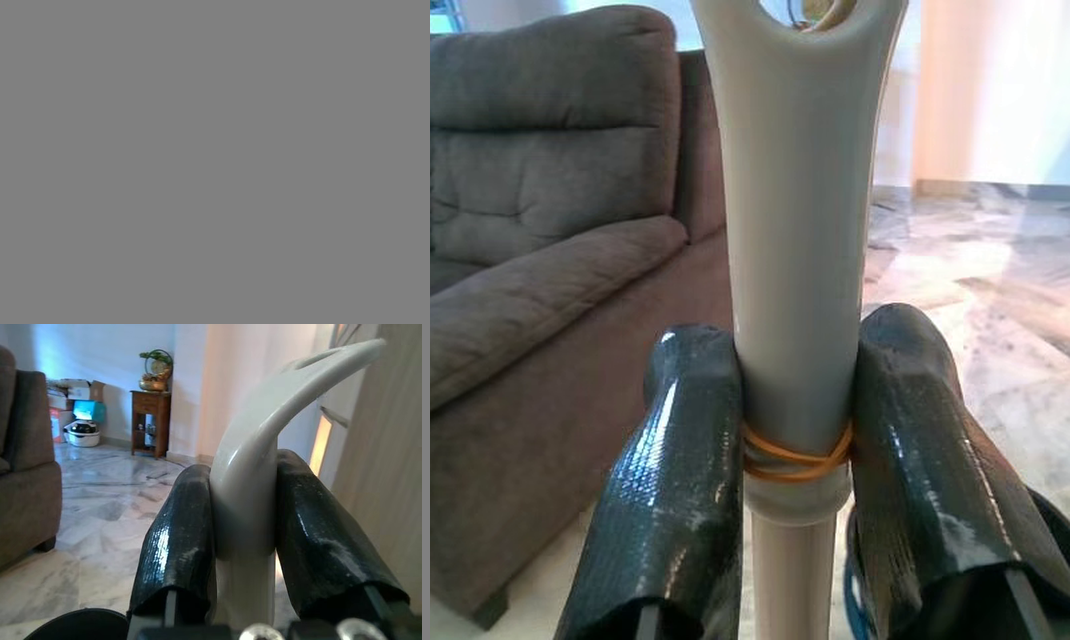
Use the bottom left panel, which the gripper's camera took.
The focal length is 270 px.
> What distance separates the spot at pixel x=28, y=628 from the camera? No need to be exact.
About 0.91 meters from the camera.
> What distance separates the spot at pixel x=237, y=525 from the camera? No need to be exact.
About 0.07 meters from the camera.
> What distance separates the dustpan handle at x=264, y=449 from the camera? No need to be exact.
About 0.07 meters from the camera.
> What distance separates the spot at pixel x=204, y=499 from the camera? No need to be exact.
About 0.07 meters from the camera.
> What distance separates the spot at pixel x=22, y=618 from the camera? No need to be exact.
About 0.94 meters from the camera.
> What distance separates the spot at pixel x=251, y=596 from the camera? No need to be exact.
About 0.09 meters from the camera.
